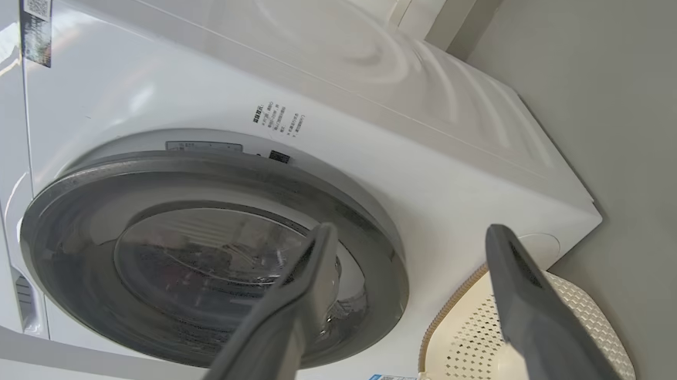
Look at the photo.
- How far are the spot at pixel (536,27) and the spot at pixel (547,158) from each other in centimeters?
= 46.9
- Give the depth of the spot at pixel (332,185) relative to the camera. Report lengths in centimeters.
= 43.4
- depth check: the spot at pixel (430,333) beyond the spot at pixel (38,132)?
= Yes
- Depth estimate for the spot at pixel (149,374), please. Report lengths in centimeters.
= 185.9
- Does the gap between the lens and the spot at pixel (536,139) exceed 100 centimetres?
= No
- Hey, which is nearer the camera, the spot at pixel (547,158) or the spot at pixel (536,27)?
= spot at pixel (547,158)
